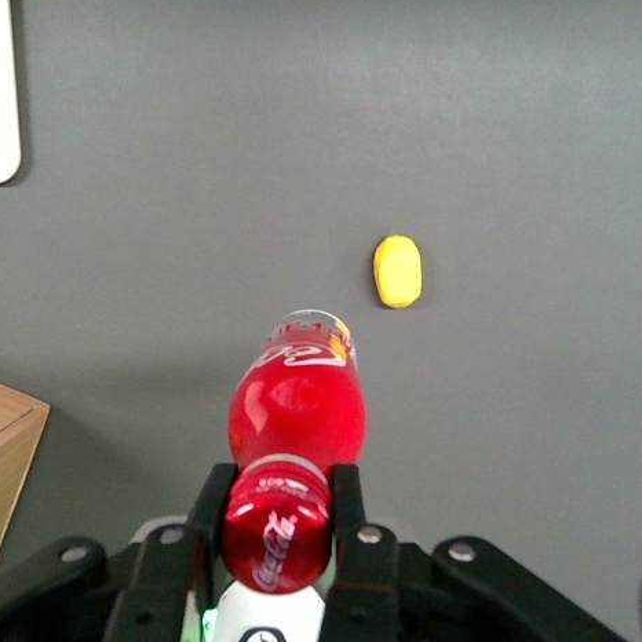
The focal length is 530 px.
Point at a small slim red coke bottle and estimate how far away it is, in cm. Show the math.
Location: (296, 420)
Edge pixels: (230, 448), (359, 455)
Size in the image = sqrt((359 - 230)^2 + (455 - 448)^2) = 129 px
Physical size: about 4.4 cm
Depth = focal length * physical size / size in the image = 530 * 4.4 / 129 = 18.1 cm
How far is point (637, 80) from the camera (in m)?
0.573
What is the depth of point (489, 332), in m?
0.637
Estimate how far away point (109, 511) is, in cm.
69.3
